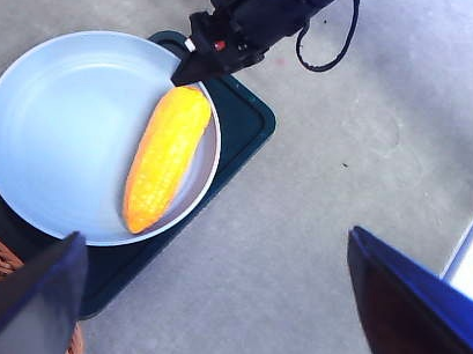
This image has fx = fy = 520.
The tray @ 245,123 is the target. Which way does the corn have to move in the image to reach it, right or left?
right

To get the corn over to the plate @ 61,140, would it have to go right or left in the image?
left

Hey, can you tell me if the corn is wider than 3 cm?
yes

